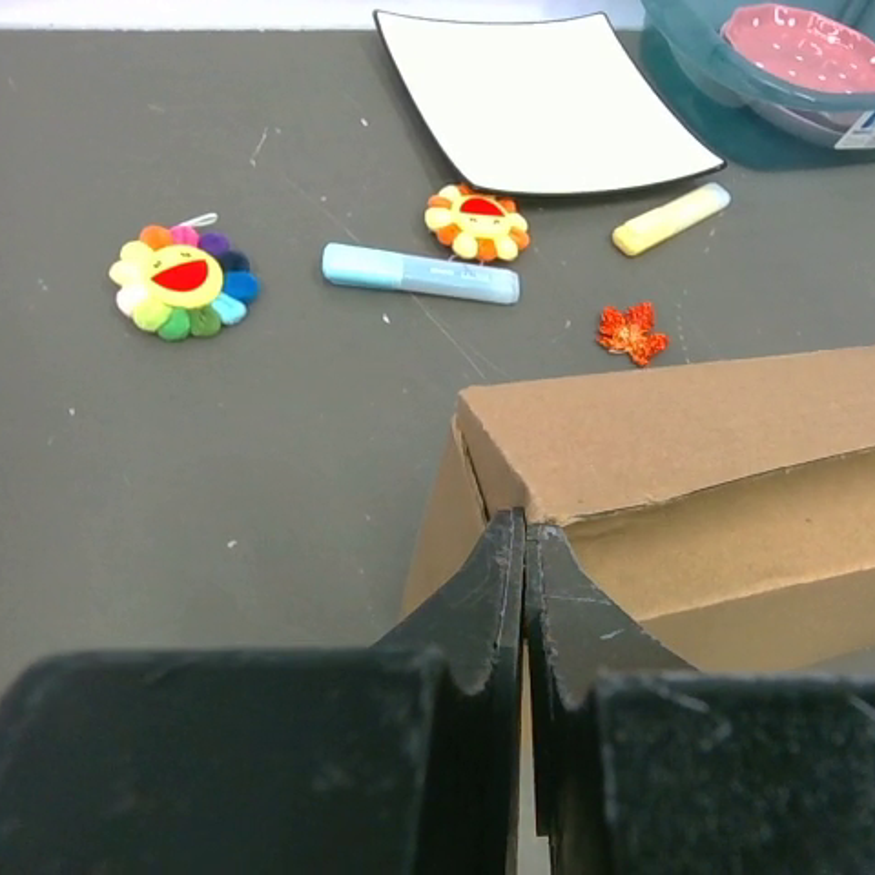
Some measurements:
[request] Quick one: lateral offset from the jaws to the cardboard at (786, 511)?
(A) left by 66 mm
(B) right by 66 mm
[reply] B
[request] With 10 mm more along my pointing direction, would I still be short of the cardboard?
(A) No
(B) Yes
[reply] B
